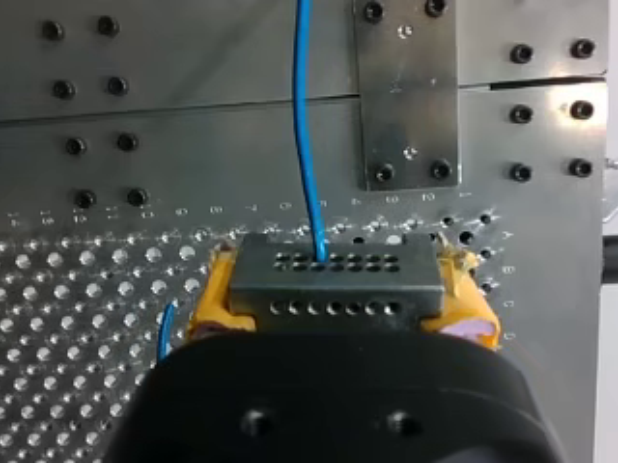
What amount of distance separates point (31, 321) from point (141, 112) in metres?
0.150

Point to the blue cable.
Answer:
(302, 124)

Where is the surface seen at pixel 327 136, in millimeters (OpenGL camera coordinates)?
(10, 52, -315)

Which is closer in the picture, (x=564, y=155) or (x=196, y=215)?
(x=564, y=155)

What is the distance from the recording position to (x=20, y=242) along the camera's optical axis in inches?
13.89

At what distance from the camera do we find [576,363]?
331 millimetres

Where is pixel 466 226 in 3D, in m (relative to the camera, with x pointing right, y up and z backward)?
(0.088, 0.003, -0.319)

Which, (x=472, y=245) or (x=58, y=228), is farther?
(x=58, y=228)

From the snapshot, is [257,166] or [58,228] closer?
[257,166]

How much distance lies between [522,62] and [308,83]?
0.363ft

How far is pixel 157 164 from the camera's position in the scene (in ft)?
1.085

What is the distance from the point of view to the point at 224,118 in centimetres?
32.0

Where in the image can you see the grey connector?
(333,276)

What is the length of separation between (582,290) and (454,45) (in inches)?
6.02

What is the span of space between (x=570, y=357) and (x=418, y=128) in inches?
6.34

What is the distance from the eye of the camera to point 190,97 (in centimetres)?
31.9

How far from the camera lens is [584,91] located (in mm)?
293

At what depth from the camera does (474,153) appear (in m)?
0.307

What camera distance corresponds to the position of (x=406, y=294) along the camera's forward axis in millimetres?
112
